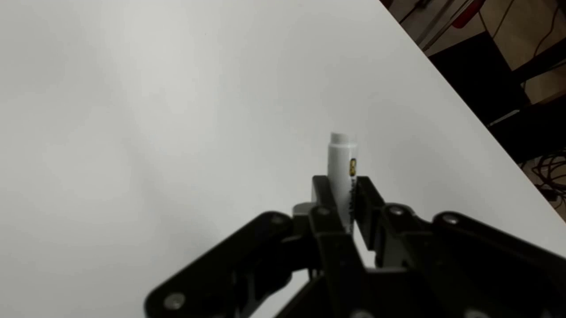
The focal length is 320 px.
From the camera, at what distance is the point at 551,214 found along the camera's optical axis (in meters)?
0.460

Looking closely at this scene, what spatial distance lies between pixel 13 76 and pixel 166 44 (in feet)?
0.485

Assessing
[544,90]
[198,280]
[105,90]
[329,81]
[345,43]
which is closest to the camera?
[198,280]

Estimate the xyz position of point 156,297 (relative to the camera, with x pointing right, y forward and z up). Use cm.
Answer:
(-3.3, 8.4, -3.6)

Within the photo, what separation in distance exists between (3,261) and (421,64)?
1.751 ft

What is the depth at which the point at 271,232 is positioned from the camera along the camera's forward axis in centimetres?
11.3

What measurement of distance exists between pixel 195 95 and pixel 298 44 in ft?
0.520

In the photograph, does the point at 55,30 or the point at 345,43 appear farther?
the point at 345,43

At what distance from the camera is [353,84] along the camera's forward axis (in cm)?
43.4

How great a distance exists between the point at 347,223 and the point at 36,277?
0.260 meters

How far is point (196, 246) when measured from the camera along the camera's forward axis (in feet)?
1.003

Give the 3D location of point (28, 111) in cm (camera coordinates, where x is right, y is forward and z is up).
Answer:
(-23.9, 30.2, 4.5)

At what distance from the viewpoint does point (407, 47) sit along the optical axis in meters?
0.489

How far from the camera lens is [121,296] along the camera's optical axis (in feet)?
0.902

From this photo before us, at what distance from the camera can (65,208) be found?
0.285 metres

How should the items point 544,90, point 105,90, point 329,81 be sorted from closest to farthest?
point 105,90 < point 329,81 < point 544,90

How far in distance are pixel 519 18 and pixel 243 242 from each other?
278.5 centimetres

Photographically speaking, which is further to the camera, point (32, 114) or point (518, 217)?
point (518, 217)

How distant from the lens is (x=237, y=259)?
99mm

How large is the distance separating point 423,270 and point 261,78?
1.109 feet

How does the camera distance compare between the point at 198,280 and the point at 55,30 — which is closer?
the point at 198,280

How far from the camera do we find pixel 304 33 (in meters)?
0.438

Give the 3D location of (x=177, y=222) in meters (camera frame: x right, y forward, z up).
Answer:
(-0.102, 0.308, -0.059)
